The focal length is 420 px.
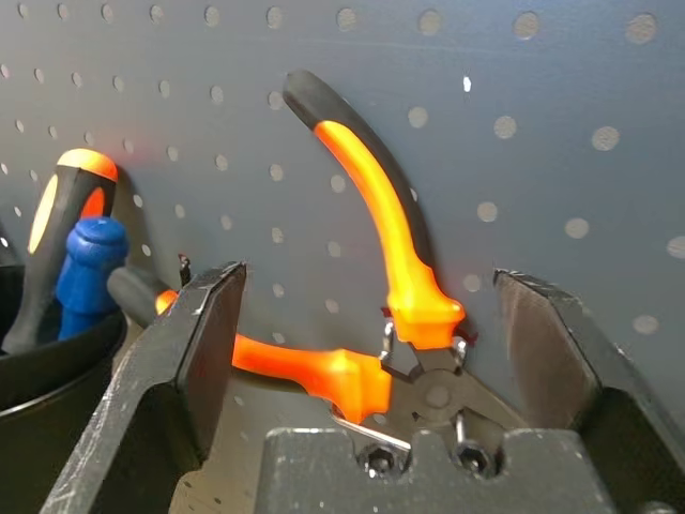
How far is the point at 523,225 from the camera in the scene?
12.5 centimetres

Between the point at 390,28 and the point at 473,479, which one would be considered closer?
the point at 473,479

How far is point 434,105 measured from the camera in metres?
0.124

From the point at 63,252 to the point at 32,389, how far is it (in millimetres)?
58

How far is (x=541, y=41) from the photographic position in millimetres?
107

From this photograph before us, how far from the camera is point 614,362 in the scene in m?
0.080

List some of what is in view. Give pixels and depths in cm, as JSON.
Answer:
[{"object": "orange-handled pliers", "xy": [412, 280], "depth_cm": 13.4}]

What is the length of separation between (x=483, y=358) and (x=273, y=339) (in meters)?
0.091

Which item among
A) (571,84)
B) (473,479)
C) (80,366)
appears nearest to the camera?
(473,479)

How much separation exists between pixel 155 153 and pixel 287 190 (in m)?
0.066

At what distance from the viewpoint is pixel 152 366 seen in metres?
0.078

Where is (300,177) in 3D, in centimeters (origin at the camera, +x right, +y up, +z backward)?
(-1.2, 2.9, -15.4)

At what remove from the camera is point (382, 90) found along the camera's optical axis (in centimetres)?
12.9

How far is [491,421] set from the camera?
0.471ft

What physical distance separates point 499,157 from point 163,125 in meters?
0.130

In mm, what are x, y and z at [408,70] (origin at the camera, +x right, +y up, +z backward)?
(22, 55, -124)

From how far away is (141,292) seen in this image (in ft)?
0.443

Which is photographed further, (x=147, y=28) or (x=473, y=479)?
(x=147, y=28)
